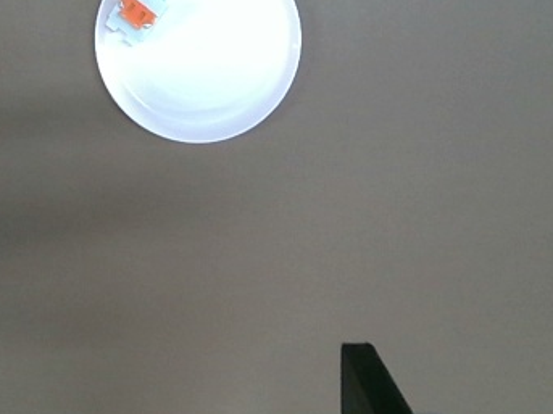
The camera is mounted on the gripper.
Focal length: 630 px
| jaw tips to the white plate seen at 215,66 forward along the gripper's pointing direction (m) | 0.424 |
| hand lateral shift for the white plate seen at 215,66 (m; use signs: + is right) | 0.030 |
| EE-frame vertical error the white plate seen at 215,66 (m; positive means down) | -0.069 |
